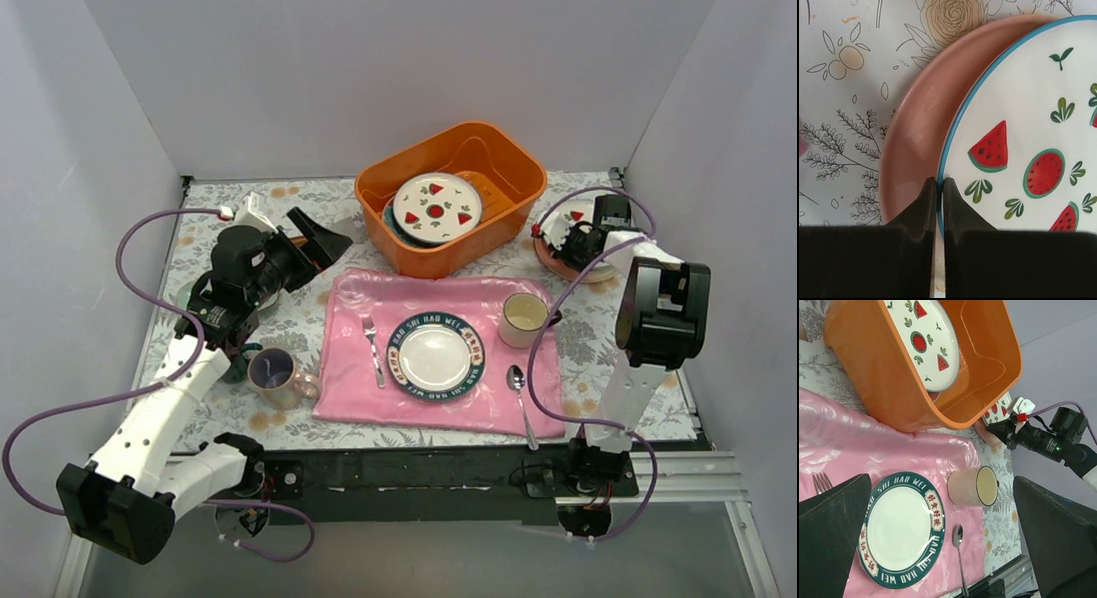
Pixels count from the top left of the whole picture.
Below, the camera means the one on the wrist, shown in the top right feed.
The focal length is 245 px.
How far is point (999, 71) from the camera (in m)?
0.15
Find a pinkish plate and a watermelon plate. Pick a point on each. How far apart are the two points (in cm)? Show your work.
Pinkish plate: pixel (915, 143), depth: about 15.1 cm
Watermelon plate: pixel (1042, 137), depth: about 17.6 cm
Difference in the image plane: about 8.9 cm
Depth difference = 17.6 - 15.1 = 2.5 cm
Straight-line distance = sqrt(difference in the image plane^2 + depth difference^2) = sqrt(8.9^2 + 2.5^2) = 9.2 cm
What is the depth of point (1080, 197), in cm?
21.0
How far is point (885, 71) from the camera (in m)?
0.14
